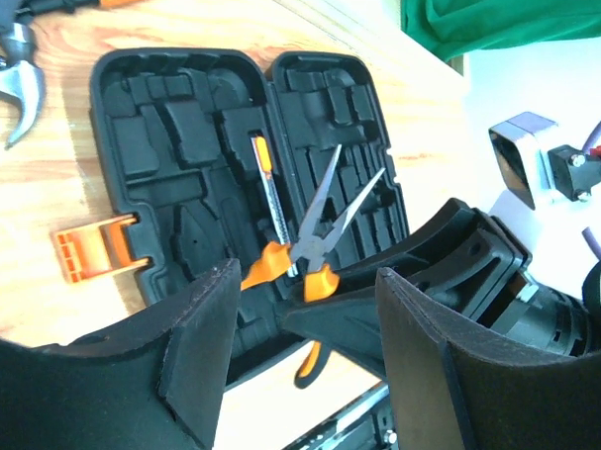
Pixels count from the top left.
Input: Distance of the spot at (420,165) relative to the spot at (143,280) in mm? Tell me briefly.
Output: Roughly 412 millimetres.
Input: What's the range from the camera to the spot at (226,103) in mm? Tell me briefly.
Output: Approximately 333 millimetres.
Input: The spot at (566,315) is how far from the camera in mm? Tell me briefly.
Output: The spot at (566,315) sits about 209 millimetres away.
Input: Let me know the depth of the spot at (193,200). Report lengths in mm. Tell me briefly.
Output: It's roughly 303 millimetres from the lens.
